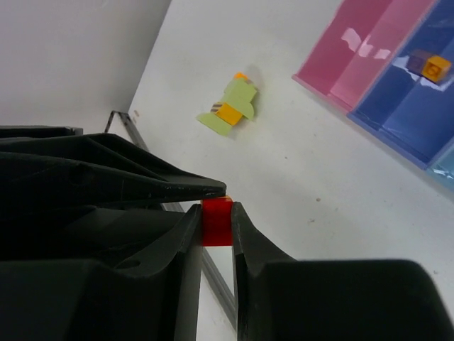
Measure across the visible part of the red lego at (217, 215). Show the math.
Physical size ≈ 2.4 cm
Edges: (217, 198), (217, 246)
Apparent size = 246 − 198 = 48 px
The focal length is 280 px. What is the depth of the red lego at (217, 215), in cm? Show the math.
Depth = focal length × physical size ÷ apparent size = 280 × 2.4 ÷ 48 = 14.0 cm
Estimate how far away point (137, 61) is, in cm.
73.8
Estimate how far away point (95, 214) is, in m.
0.134
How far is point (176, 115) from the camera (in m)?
0.563
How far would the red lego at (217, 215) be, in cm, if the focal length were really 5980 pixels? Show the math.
Depth = focal length × physical size ÷ apparent size = 5980 × 2.4 ÷ 48 = 299.0 cm
